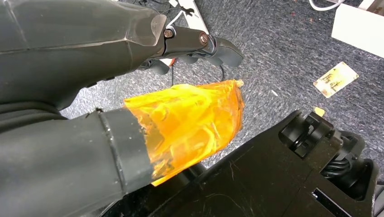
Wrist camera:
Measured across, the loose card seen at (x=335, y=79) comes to 52mm.
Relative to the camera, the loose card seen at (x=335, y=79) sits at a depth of 469mm.
